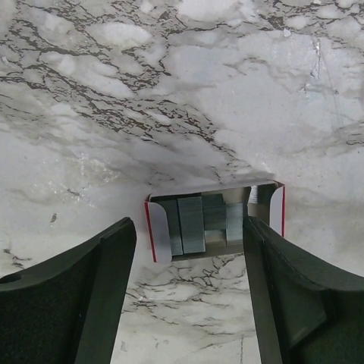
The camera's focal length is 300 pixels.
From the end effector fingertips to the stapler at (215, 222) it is 2 cm.
